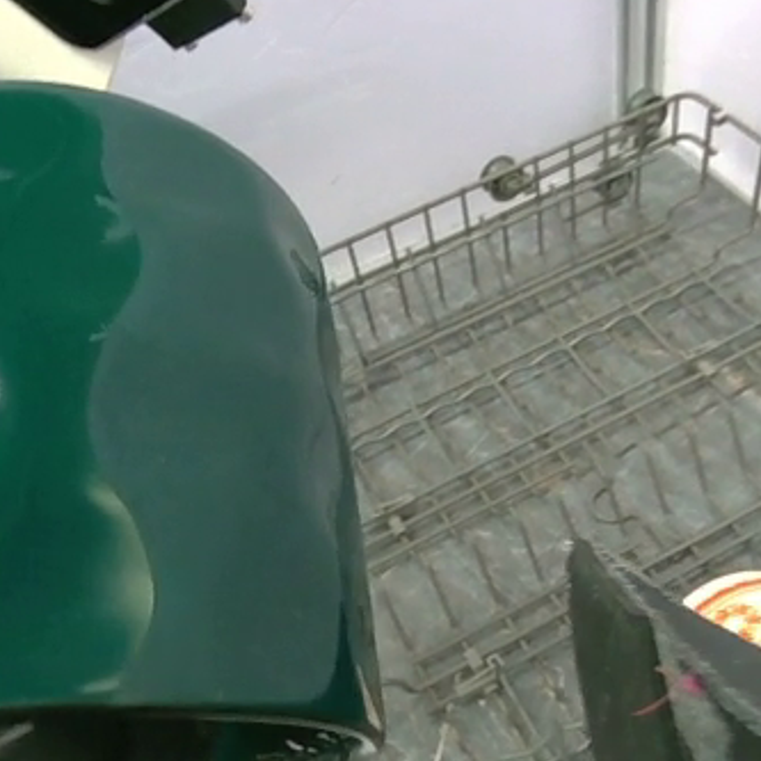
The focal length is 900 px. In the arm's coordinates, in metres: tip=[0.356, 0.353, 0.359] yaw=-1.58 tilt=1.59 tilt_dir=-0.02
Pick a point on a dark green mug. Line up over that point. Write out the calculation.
Dark green mug: at (19, 462)
Where the gripper would land: (402, 567)
Gap right in the image ≈ -0.028 m
Gap up in the image ≈ -0.027 m, ignoring height (the point only appears above the landing spot because of the viewpoint)
Image right, in the arm's axes = (cos(yaw), sin(yaw)) = (cos(-1.58), sin(-1.58)) = (-0.009, -1.000)
Image up, in the arm's axes = (-sin(yaw), cos(yaw)) = (1.000, -0.009)
Move = gap right · image right + gap up · image up = -0.028 · (-0.009, -1.000) + (-0.027) · (1.000, -0.009) = (-0.027, 0.028) m
Goal = tip + move = (0.356, 0.353) + (-0.027, 0.028) = (0.329, 0.381) m
Distance to move = √((-0.027)² + 0.028²) = 0.039 m
Lined up before the move (within 0.02 m)? 0.039 ≥ 0.02, so no
